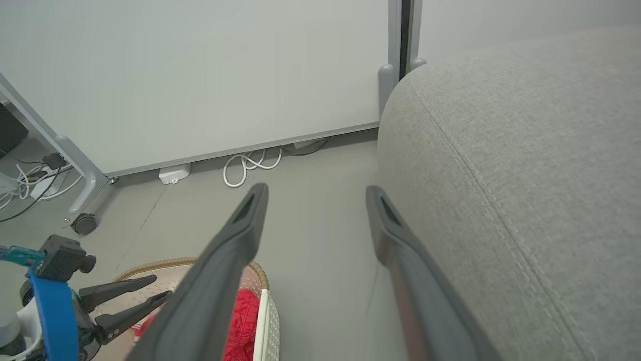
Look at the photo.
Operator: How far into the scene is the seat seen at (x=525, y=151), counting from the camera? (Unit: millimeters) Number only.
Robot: 173
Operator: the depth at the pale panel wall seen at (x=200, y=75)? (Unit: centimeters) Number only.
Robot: 60
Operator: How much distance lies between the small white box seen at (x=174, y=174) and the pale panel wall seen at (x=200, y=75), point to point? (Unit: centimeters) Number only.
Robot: 37
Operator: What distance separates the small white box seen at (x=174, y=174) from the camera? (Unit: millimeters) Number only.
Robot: 810
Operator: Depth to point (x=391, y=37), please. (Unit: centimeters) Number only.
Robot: 57
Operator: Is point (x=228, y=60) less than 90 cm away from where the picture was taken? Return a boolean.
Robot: True
